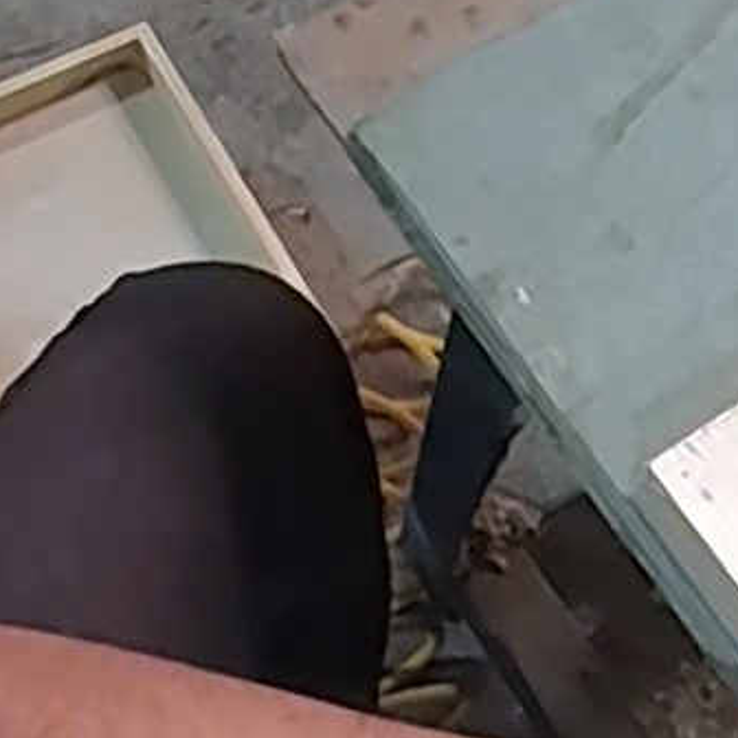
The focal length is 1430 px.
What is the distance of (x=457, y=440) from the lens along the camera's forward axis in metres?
0.654

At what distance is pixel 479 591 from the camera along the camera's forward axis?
84.4 cm

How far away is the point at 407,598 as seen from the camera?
0.902 m

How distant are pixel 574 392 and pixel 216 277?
0.657 feet

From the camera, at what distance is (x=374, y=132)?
496 millimetres

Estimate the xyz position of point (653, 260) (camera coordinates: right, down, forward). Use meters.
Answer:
(0.096, -0.037, 0.479)

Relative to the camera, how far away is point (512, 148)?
490 millimetres

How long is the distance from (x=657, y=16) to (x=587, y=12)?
0.026 meters

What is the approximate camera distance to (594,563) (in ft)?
3.021

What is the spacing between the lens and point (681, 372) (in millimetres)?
468

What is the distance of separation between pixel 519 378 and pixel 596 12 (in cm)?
14.7

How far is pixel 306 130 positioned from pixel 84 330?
1.462ft

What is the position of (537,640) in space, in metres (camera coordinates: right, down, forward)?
(0.097, 0.154, 0.850)

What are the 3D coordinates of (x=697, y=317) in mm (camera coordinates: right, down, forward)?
(109, -18, 474)

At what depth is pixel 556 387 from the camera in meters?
0.466

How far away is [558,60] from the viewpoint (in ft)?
1.661
